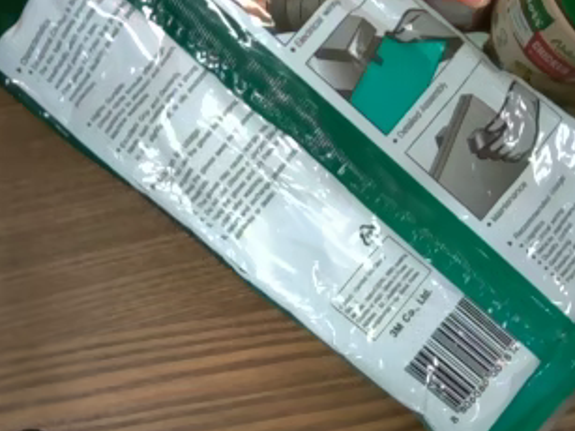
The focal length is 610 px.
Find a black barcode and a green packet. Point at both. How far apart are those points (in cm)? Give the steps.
Black barcode: pixel (461, 358), depth ≈ 23.1 cm
Green packet: pixel (446, 225), depth ≈ 22.5 cm
Offset in the image plane ≈ 5.1 cm
Depth offset = 23.1 − 22.5 = 0.6 cm
Distance = √(offset in the image plane² + depth offset²) = √(5.1² + 0.6²) = 5.1 cm
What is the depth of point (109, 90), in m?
0.220
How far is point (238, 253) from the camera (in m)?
0.224
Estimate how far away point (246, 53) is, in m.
0.214
